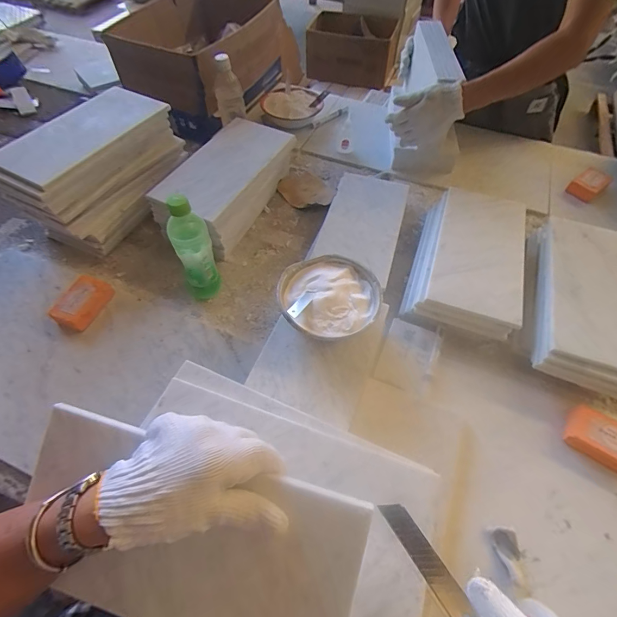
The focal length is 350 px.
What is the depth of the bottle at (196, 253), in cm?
58.3
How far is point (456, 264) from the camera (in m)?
0.622
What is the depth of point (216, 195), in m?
0.671
